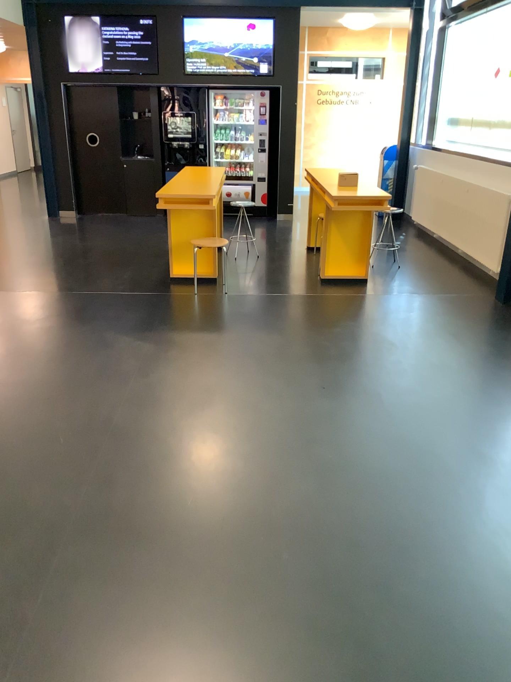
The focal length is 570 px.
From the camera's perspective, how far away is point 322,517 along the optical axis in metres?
2.34

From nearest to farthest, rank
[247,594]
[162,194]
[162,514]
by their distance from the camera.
[247,594]
[162,514]
[162,194]

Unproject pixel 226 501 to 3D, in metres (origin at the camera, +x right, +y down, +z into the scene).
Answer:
(-0.12, 0.72, 2.44)

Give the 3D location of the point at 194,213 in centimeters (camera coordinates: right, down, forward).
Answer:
(-52, -104, 491)

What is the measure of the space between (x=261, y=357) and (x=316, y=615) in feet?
6.99

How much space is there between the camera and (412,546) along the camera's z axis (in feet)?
7.17

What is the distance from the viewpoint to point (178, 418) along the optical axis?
308 centimetres

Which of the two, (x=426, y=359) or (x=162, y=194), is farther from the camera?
(x=162, y=194)

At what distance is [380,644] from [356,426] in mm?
1338

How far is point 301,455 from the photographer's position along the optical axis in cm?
276

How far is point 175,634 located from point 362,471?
45.8 inches

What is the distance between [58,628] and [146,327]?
269 centimetres

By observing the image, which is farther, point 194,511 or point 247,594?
point 194,511

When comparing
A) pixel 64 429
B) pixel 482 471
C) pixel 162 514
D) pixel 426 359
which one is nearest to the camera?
pixel 162 514

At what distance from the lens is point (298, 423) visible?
3.05 m

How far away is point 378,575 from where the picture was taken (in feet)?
6.70

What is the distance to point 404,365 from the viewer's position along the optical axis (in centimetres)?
375

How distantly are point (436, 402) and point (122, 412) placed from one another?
5.87 feet

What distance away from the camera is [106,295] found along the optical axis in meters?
4.96

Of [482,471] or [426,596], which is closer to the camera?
[426,596]

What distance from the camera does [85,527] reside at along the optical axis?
226 cm

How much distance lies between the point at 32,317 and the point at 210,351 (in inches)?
62.0

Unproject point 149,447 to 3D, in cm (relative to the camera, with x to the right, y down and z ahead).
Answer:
(-52, 57, 281)
